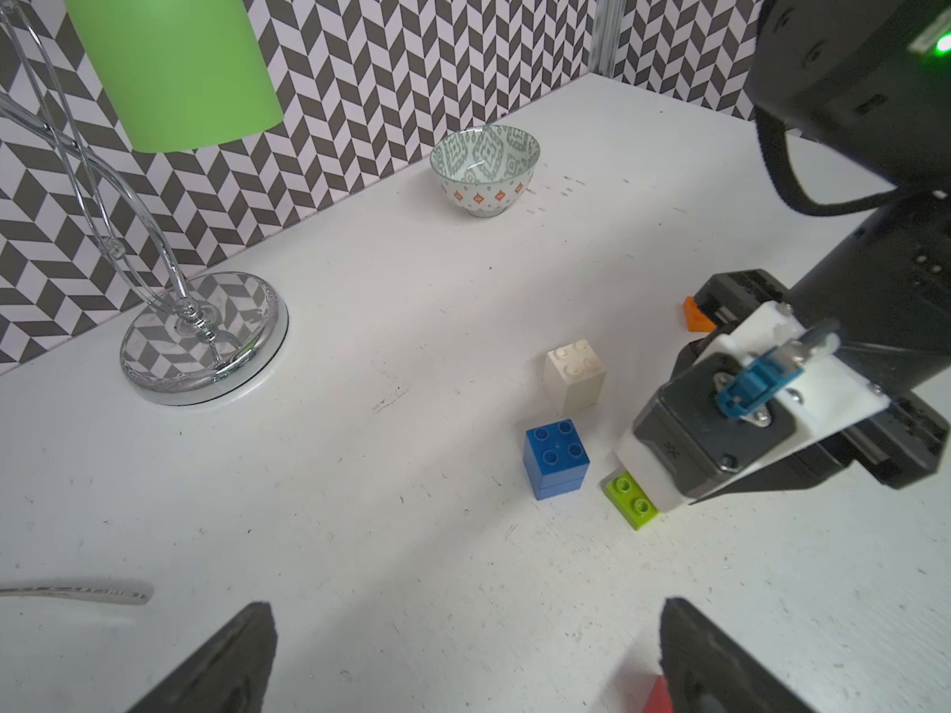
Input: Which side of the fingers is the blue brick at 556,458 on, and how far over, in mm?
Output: right by 70 mm
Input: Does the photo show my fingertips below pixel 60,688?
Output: no
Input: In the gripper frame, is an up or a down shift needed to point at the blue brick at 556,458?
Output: down
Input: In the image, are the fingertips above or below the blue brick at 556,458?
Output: below
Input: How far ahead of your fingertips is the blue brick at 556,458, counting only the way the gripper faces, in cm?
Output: 13.6 cm
